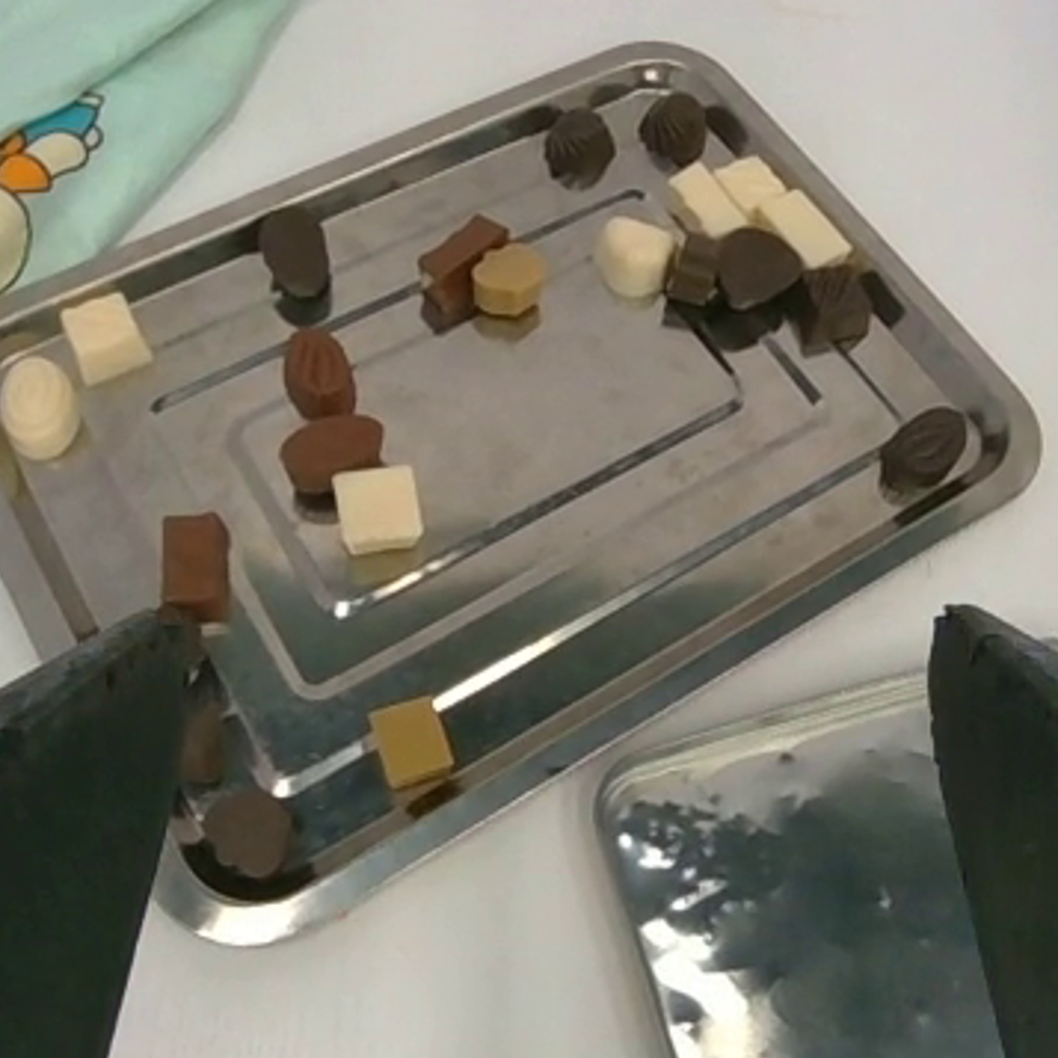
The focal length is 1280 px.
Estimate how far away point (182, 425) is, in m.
0.46
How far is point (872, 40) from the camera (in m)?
0.59
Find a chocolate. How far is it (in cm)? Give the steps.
Position in the image: (336, 443)
Endpoints: (289, 473), (379, 428)
Size in pixels = √((379 − 289)² + (473 − 428)²) = 101 px
Actual size ≈ 3.5 cm
Distance = focal length × actual size / size in pixels = 1280 × 3.5 / 101 = 44.4 cm
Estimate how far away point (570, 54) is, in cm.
56.8
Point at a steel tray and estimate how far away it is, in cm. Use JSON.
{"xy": [659, 514], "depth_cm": 45.6}
